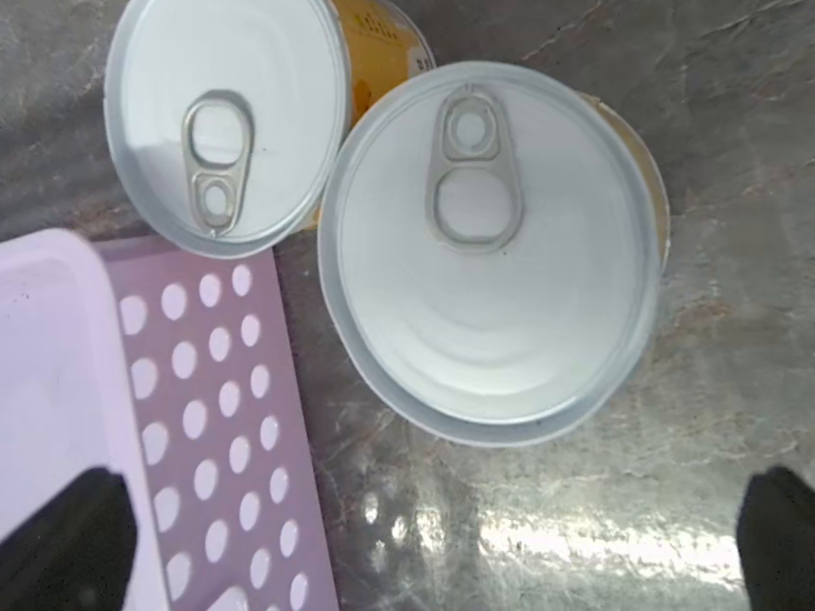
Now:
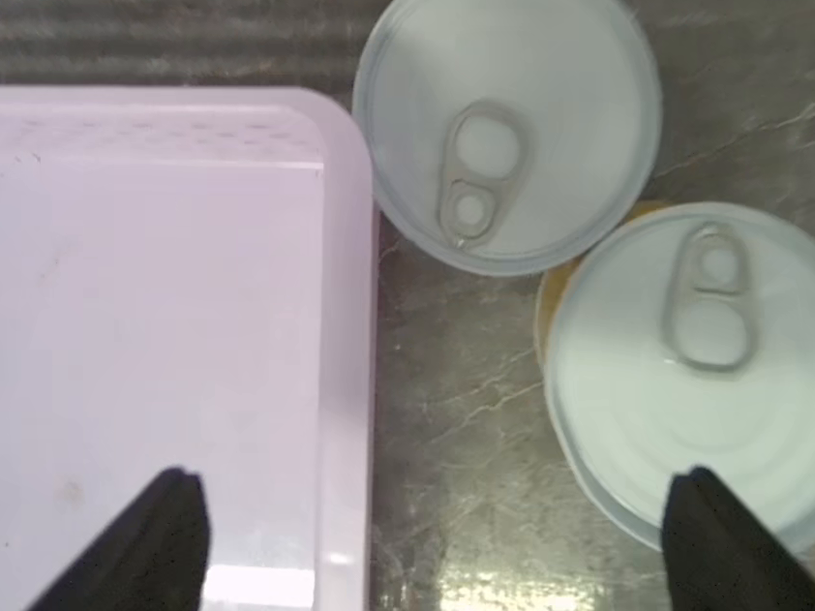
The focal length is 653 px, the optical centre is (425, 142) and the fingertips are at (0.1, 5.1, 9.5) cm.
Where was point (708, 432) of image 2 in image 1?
[493, 310]
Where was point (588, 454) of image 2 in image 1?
[391, 368]
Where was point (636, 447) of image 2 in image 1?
[432, 346]
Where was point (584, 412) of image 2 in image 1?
[376, 325]
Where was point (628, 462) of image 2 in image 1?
[430, 363]
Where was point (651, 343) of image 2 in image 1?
[421, 228]
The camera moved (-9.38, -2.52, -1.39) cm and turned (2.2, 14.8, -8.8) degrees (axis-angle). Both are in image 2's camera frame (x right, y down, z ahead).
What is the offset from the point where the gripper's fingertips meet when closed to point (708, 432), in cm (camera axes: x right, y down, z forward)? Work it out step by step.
Same point in image 1: (493, 310)
Lens distortion: small
With the camera's turn undone = (493, 310) rotated by (-2.2, -14.8, 8.8) degrees = (294, 335)
Disparity in x = 294 - 708 = -414 px
Pixels from centre = 294 - 425 = -131 px
Depth = (focal length * move right - pixels from centre * move ahead) / disparity = (653 * (-9.38) - (-131) * (-1.39)) / (-414) = (-6125.14 - 182.09) / (-414) = -6307.23 / (-414) = 15.2 cm
Right of the camera: about 6.6 cm
Down from the camera: about 6.3 cm
Offset = (right, down, depth) - fingertips = (6.6, 6.3, 15.2) - (0.1, 5.1, 9.5) = (6.5, 1.2, 5.7) cm
If I closed now, would that point be between the fingertips? no
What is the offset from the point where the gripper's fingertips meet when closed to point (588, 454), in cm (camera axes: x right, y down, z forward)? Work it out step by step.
Same point in image 1: (391, 368)
Lens distortion: small
With the camera's turn undone = (391, 368) rotated by (-2.2, -14.8, 8.8) degrees = (175, 388)
Disparity in x = 175 - 588 = -413 px
Pixels from centre = 175 - 425 = -250 px
Depth = (focal length * move right - pixels from centre * move ahead) / disparity = (653 * (-9.38) - (-250) * (-1.39)) / (-413) = (-6125.14 - 347.5) / (-413) = -6472.64 / (-413) = 15.7 cm
Right of the camera: about 3.9 cm
Down from the camera: about 7.0 cm
Offset = (right, down, depth) - fingertips = (3.9, 7.0, 15.7) - (0.1, 5.1, 9.5) = (3.8, 1.9, 6.2) cm
If I closed now, would that point be between the fingertips? no
